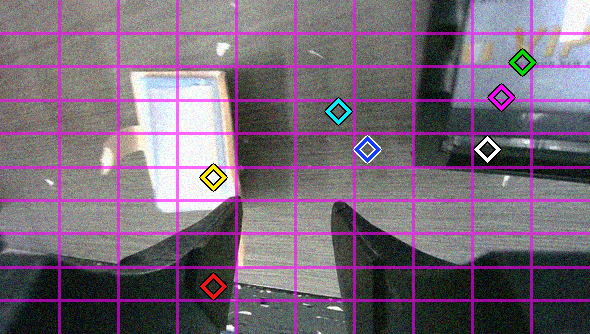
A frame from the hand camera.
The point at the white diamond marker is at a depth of 0.122 m.
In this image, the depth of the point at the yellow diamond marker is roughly 0.177 m.
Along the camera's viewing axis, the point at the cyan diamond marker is 0.182 m out.
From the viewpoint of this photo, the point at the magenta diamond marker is 0.139 m away.
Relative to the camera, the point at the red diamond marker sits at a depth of 0.096 m.
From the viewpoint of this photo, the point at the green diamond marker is 0.130 m away.
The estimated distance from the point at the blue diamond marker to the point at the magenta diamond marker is 0.071 m.
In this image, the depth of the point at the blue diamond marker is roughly 0.183 m.
